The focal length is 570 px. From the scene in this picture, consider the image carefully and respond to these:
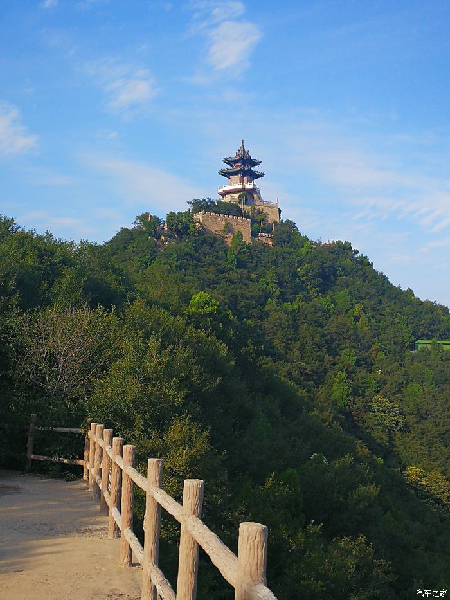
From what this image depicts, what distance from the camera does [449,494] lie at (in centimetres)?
3797

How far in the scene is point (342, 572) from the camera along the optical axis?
11680 mm

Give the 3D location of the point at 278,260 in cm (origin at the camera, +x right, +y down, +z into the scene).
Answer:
(664, -485, 7075)

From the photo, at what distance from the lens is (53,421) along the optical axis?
10945 mm

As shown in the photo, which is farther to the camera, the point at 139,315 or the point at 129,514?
the point at 139,315

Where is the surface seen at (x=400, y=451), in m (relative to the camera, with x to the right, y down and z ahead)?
(13.68, 11.75, 44.50)

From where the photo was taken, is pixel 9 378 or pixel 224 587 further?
pixel 9 378

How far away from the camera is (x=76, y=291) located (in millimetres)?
21781

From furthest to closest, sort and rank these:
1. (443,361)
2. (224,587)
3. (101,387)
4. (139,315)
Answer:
(443,361) > (139,315) > (101,387) > (224,587)

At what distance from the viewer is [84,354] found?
13.6m

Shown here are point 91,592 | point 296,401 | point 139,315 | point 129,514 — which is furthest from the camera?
point 296,401

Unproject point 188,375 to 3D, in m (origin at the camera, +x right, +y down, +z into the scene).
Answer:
(-0.91, 1.91, 14.37)

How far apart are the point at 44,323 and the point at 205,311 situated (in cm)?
1847

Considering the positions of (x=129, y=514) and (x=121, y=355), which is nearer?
(x=129, y=514)

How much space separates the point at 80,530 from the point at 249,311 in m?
50.5

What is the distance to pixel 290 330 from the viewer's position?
2216 inches

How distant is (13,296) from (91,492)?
1094 cm

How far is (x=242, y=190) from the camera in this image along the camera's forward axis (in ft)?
258

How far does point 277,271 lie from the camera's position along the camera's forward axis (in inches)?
2665

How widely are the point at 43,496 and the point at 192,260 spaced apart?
54002mm

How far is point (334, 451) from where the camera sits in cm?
2761

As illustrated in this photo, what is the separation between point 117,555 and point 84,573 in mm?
572

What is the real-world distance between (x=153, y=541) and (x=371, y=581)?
11.7 metres
